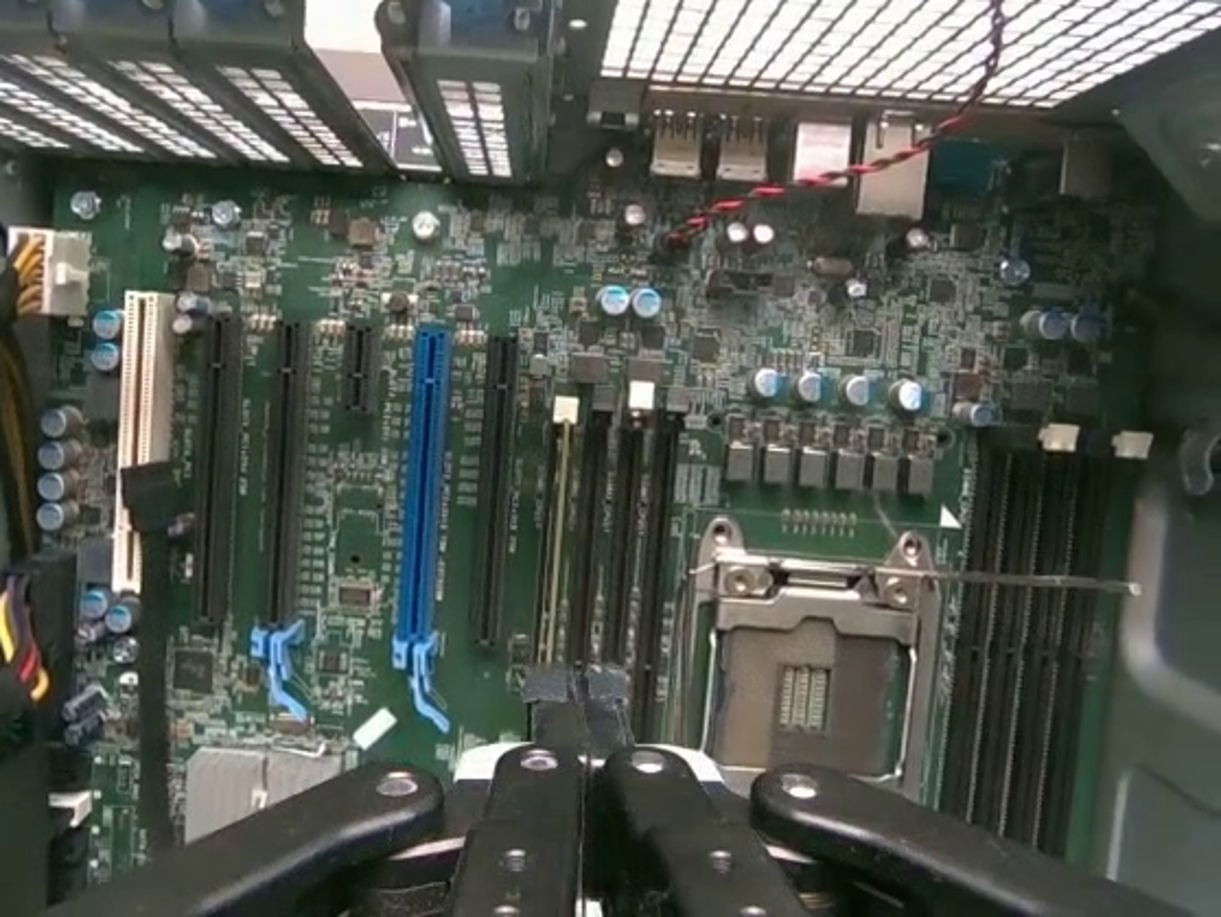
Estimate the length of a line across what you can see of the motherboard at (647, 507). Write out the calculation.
Physical span ≈ 31.6 cm
Edges: (42, 523), (1125, 496)
Span in pixels = √((1125 − 42)² + (523 − 496)²) = 1083 px
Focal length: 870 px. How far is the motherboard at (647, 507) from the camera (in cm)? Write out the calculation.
Distance = focal length × physical span ÷ span in pixels = 870 × 31.6 ÷ 1083 = 25.4 cm
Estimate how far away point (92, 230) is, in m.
0.25
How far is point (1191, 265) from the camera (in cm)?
23.5
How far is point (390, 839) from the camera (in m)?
0.09
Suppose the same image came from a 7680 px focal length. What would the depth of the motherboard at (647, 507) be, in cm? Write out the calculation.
Distance = focal length × physical span ÷ span in pixels = 7680 × 31.6 ÷ 1083 = 224.1 cm
